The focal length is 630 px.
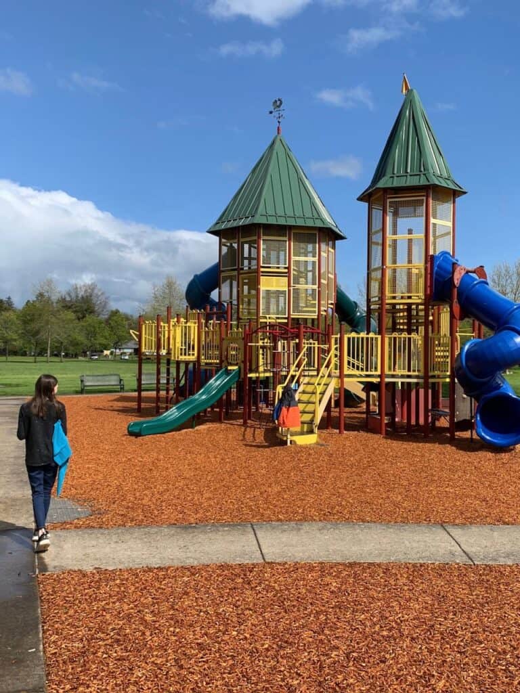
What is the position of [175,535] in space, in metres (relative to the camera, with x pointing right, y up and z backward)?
(-0.91, -2.02, -6.73)

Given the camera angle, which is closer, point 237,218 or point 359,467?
point 359,467

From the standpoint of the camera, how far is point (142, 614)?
4676 mm

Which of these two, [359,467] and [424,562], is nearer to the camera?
[424,562]

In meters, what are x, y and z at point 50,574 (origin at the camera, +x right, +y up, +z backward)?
(-1.84, -2.00, -5.55)

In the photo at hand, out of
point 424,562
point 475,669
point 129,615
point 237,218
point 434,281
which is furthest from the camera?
point 237,218

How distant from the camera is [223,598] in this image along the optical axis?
4977 mm

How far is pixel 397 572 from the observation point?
564cm

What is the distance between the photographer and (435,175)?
15109 mm

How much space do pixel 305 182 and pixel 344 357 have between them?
25.7 feet

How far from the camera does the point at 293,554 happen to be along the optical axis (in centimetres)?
611

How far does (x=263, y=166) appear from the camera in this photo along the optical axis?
20594mm

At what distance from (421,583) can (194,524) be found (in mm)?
2771

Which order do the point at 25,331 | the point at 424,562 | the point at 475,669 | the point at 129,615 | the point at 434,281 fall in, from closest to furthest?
the point at 475,669, the point at 129,615, the point at 424,562, the point at 434,281, the point at 25,331

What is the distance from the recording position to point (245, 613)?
15.4 feet

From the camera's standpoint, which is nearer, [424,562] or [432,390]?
[424,562]

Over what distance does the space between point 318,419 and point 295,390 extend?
0.82 m

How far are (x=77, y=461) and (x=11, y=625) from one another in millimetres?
6944

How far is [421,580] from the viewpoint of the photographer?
5445 millimetres

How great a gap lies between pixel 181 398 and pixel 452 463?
15.2 m

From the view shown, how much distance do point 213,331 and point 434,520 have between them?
428 inches

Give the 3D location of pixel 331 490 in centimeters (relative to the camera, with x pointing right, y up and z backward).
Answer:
(101, -204, -892)

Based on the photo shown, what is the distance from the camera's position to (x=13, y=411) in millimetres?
21406
